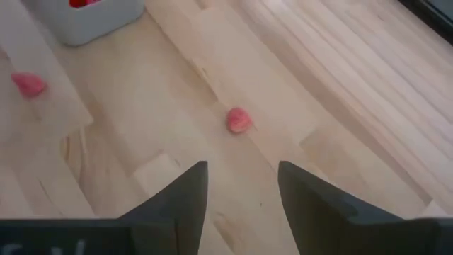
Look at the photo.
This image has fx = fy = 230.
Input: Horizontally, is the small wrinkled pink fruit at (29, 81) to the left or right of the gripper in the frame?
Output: left
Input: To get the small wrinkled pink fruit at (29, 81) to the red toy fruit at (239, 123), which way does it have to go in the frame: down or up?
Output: down
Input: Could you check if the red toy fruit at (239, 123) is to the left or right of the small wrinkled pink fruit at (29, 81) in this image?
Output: right
